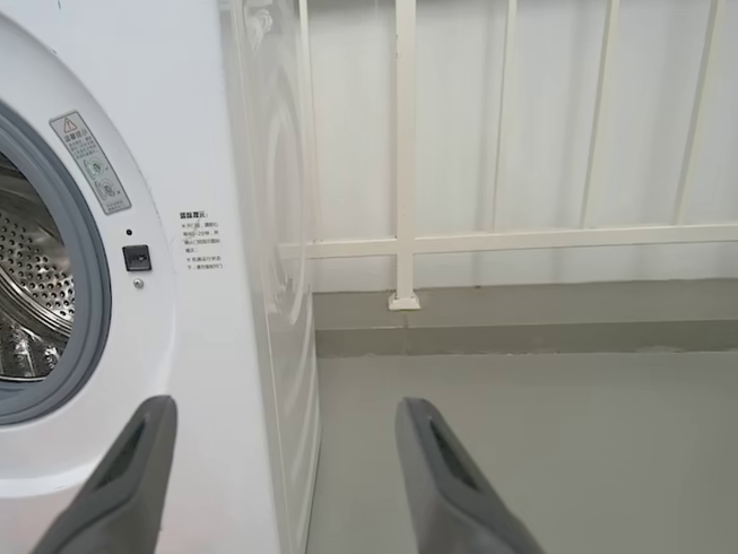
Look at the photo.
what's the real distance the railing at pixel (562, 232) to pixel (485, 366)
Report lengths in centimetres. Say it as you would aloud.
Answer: Thirty-nine centimetres
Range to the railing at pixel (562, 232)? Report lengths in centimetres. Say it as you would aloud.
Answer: One hundred forty-seven centimetres
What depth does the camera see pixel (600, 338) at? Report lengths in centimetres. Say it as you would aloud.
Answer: One hundred thirty-seven centimetres
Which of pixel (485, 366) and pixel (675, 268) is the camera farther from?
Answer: Pixel (675, 268)
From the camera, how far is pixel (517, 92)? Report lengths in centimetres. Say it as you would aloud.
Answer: One hundred forty-six centimetres
